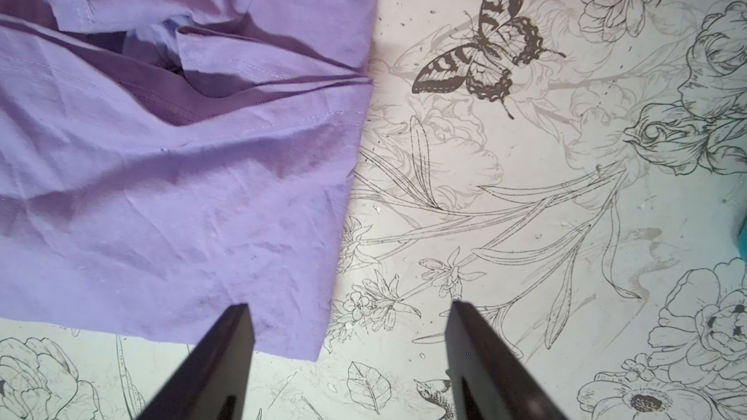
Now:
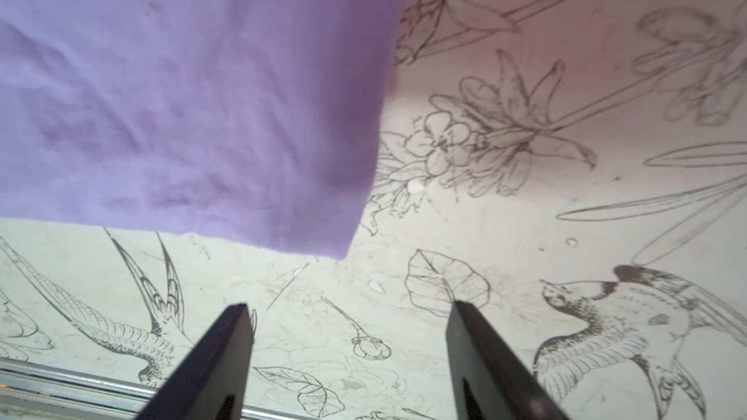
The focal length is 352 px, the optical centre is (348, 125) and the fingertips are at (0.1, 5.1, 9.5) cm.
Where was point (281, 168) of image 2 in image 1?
[293, 317]
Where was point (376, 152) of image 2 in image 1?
[331, 308]
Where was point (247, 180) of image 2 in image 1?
[278, 322]
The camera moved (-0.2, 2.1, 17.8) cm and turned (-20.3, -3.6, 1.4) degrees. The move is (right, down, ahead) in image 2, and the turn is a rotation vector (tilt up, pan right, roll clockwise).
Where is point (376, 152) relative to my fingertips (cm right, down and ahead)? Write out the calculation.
Match in image 1: (331, 308)
Lens distortion: small, but non-square pixels can throw off triangulation
Depth ≈ 11.2 cm
Right of the camera = (x − centre x) × depth ÷ focal length = (376 − 348) × 11.2 ÷ 352 = 0.9 cm
Down from the camera = (y − centre y) × depth ÷ focal length = (152 − 125) × 11.2 ÷ 352 = 0.9 cm
From the fingertips = (right, down, depth) − fingertips = (0.9, 0.9, 11.2) − (0.1, 5.1, 9.5) = (0.8, -4.2, 1.7) cm
Would closing now pinch that exact spot? no
